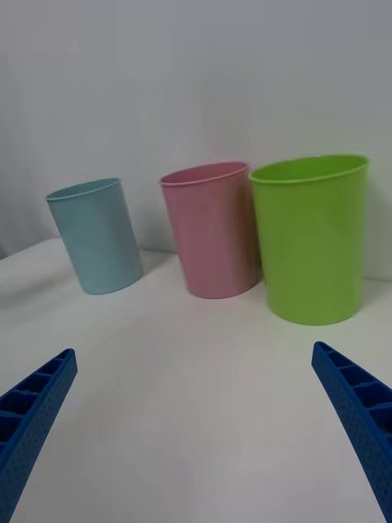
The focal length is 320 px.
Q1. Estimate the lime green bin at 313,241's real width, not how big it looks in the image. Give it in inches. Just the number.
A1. 5.4

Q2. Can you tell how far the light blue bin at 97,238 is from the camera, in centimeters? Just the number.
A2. 62.8

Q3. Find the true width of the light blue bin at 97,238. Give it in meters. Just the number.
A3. 0.140

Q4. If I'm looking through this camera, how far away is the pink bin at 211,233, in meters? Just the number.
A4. 0.519

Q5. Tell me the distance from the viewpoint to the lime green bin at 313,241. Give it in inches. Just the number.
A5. 16.0

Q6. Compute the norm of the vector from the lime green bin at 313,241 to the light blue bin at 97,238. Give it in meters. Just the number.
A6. 0.406

